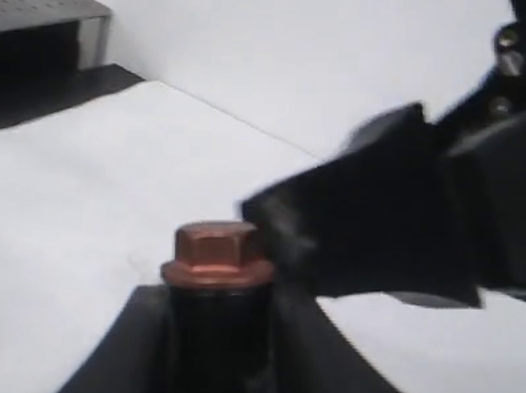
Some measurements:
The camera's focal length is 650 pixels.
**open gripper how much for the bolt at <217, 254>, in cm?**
Approx. 1.6 cm.

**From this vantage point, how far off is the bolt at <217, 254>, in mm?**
Approx. 111 mm.

